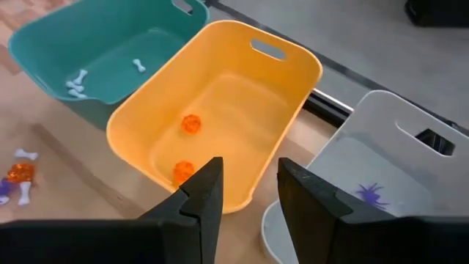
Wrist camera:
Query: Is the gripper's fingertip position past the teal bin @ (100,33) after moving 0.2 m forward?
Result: No.
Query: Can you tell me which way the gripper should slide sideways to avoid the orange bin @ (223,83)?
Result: Right.
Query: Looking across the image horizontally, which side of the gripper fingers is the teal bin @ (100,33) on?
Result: Left.
